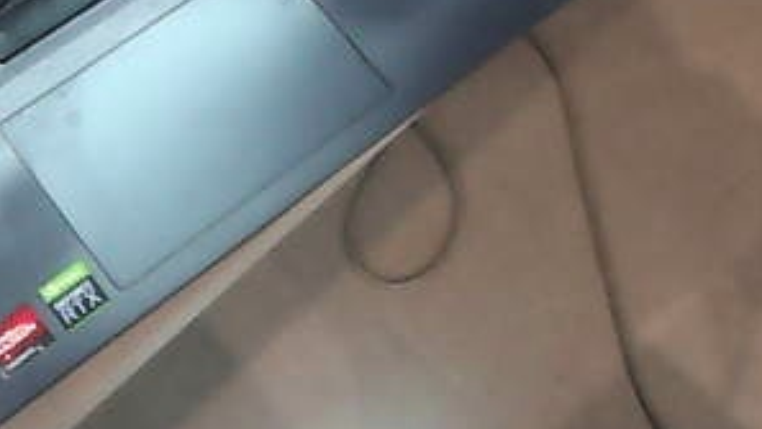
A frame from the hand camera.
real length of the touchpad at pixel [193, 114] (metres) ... 0.12
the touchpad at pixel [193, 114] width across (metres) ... 0.07
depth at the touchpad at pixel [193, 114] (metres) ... 0.42
